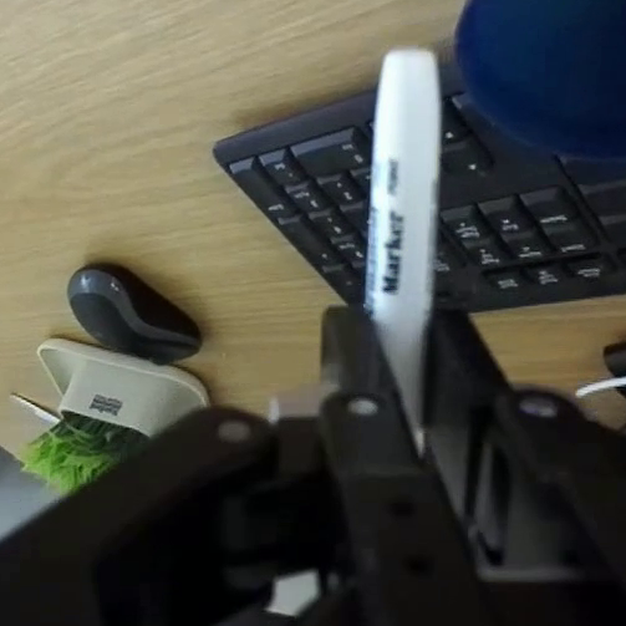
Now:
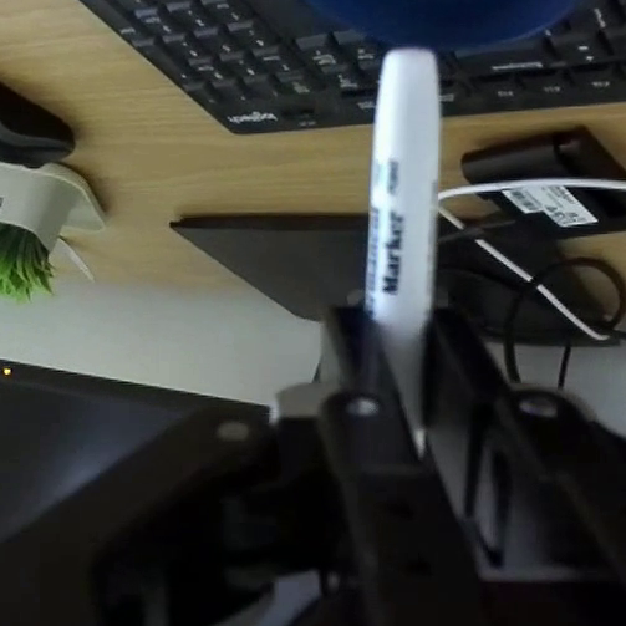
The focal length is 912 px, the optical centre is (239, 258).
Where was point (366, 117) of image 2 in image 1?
[503, 297]
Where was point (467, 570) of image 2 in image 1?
on the gripper
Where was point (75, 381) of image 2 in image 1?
hidden
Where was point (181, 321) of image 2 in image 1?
hidden
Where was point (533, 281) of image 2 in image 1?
out of view
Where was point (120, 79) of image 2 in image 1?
[255, 270]
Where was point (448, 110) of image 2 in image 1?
[591, 289]
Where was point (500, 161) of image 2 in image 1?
out of view
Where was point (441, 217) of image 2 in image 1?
hidden
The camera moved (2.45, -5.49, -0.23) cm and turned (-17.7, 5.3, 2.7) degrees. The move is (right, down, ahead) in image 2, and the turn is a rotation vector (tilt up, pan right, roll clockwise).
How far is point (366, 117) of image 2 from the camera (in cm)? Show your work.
Same point in image 1: (503, 297)
Lens distortion: small
Corrected for the turn = (503, 297) rotated by (17.7, -5.3, -2.7) degrees = (416, 1)
Shift in y = 1 - 117 = -116 px
Pixels from centre = 1 - 258 = -257 px
Depth = (focal length × move down - pixels from centre × move ahead) / shift = (912 × (-5.49) - (-257) × (-0.23)) / (-116) = (-5006.88 - 59.11) / (-116) = -5065.99 / (-116) = 43.7 cm
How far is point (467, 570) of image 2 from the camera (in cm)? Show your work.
Same point in image 1: it moves with the camera, so can't triangulate
Estimated depth ≈ 8.7 cm
